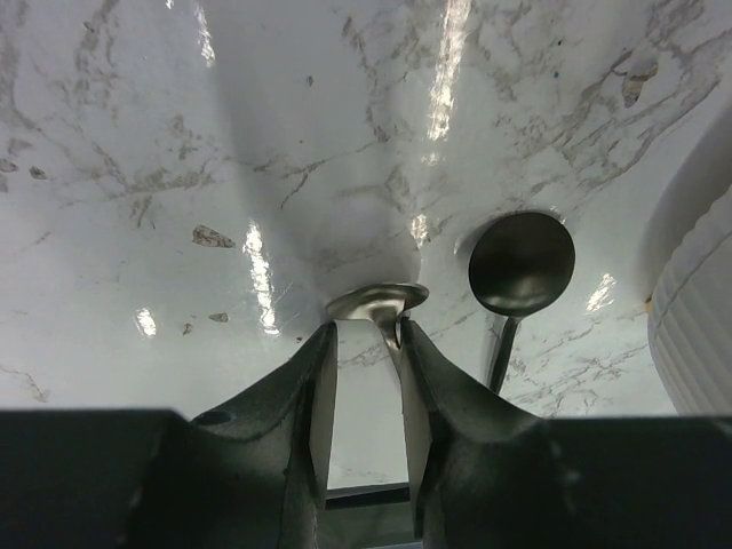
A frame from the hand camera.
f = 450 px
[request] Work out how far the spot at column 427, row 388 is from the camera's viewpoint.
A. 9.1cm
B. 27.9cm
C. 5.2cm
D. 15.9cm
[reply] A
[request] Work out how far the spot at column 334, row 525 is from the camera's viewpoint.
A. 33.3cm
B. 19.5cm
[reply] A
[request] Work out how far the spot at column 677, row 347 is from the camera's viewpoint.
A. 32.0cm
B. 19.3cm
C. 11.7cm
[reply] C
